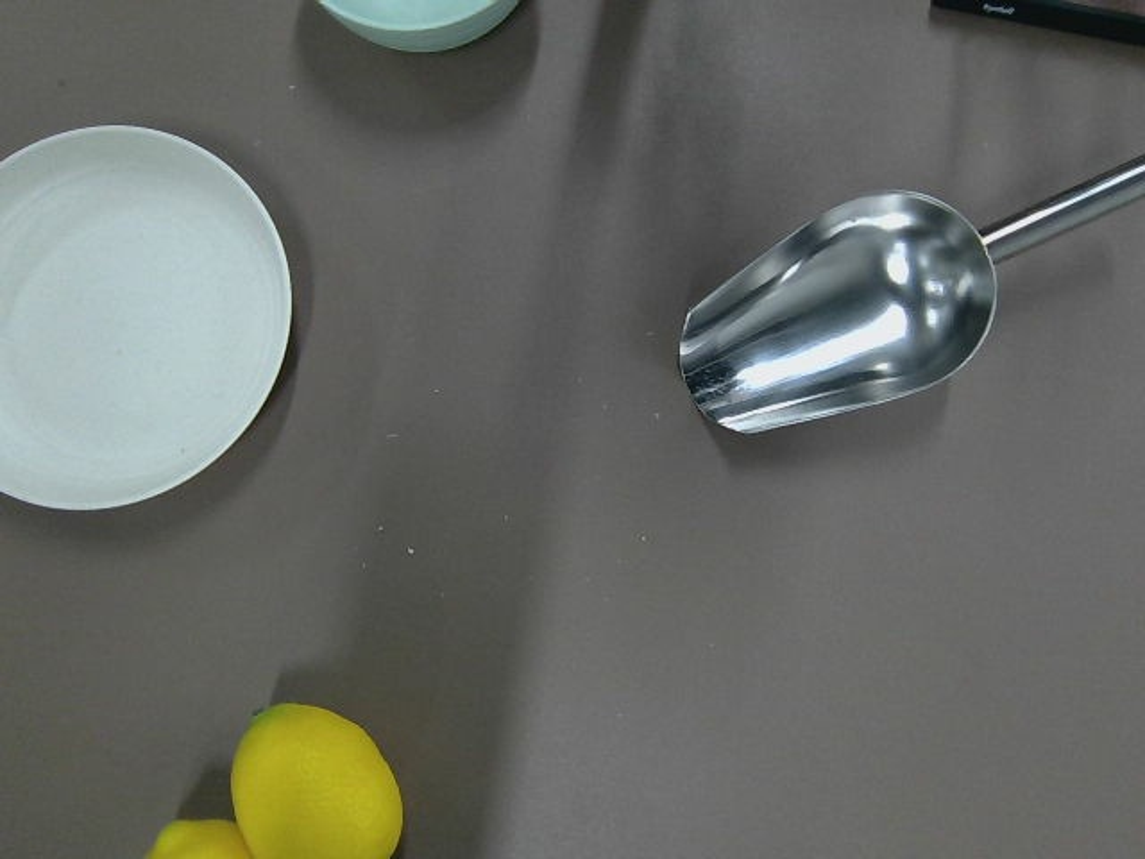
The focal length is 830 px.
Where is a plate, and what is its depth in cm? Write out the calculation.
Pixel: (145, 276)
Edge pixels: (145, 129), (145, 498)
Size in pixels = 498 − 129 = 369 px
Physical size ≈ 19.3 cm
Depth = focal length × physical size / size in pixels = 830 × 19.3 / 369 = 43.4 cm
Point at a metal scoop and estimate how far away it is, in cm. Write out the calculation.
Pixel: (868, 305)
Edge pixels: (888, 192), (949, 375)
Size in pixels = √((949 − 888)² + (375 − 192)²) = 193 px
Physical size ≈ 9.1 cm
Depth = focal length × physical size / size in pixels = 830 × 9.1 / 193 = 39.1 cm
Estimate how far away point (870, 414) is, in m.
0.42
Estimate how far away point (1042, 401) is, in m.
0.41
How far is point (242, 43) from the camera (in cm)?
46.2
